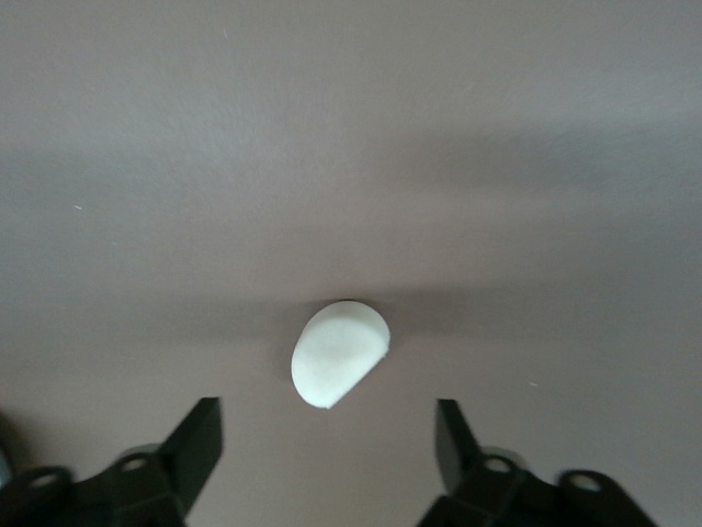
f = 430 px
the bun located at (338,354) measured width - 6.5 centimetres
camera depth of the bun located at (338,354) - 24.5 centimetres
